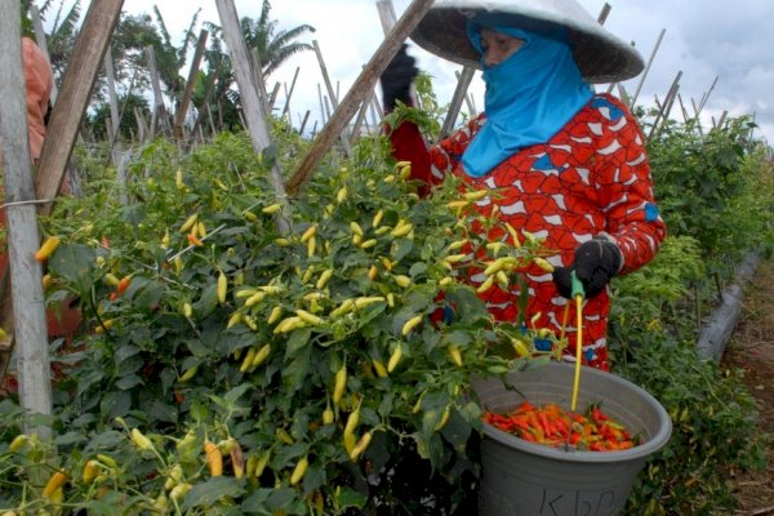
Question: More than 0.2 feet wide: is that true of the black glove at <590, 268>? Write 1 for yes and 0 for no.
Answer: 1

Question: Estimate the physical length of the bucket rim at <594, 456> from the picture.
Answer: Probably 1 foot.

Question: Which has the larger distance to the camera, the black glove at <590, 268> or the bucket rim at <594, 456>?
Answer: The black glove, I'd say.

